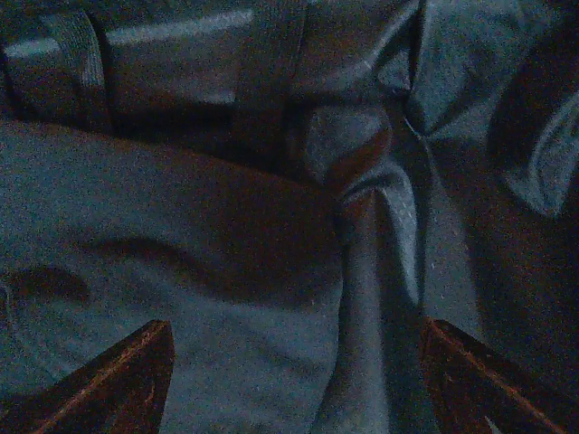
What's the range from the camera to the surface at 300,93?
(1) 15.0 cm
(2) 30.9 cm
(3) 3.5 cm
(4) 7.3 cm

(1) 15.0 cm

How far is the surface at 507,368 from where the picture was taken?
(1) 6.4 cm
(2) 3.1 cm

(1) 6.4 cm

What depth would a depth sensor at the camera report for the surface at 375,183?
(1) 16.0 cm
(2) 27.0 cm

(1) 16.0 cm

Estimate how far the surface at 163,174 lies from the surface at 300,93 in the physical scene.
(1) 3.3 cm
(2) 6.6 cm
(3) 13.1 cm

(2) 6.6 cm

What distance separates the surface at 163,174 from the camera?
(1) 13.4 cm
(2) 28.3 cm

(1) 13.4 cm

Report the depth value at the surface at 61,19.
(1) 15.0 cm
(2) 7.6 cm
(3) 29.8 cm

(1) 15.0 cm

